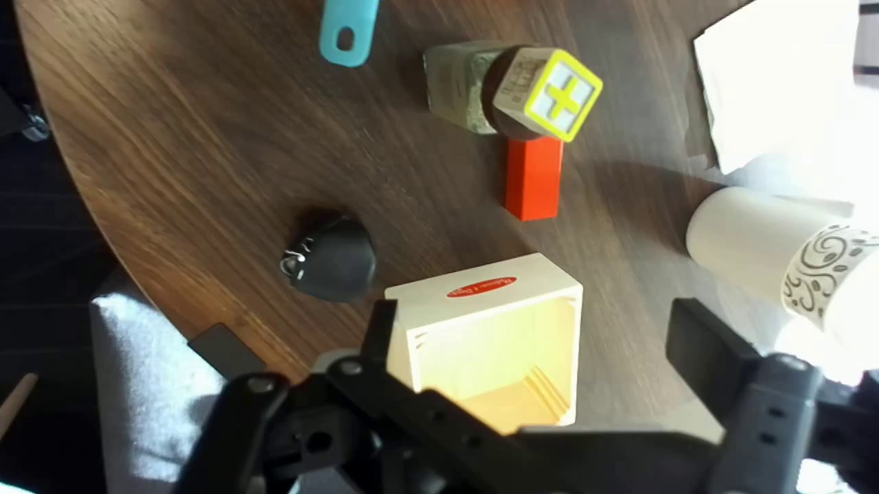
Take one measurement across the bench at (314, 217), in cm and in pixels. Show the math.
Real size ≈ 45.6 cm
Edges: (93, 217), (688, 217)
Size in the image = 688 - 93 = 595 px
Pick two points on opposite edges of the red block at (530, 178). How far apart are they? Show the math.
Real size ≈ 3.8 cm
Edges: (505, 178), (560, 180)
Size in the image = sqrt((560 - 505)^2 + (180 - 178)^2) = 55 px
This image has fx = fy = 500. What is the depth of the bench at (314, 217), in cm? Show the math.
Depth = focal length * real size / size in the image = 500 * 45.6 / 595 = 38.3 cm
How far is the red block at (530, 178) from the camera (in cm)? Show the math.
Depth = focal length * real size / size in the image = 500 * 3.8 / 55 = 34.5 cm
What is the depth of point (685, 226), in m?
0.462
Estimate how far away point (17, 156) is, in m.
1.101
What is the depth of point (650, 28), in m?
0.369
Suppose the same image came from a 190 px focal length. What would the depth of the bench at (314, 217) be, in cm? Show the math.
Depth = focal length * real size / size in the image = 190 * 45.6 / 595 = 14.6 cm
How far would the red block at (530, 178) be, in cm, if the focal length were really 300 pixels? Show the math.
Depth = focal length * real size / size in the image = 300 * 3.8 / 55 = 20.7 cm
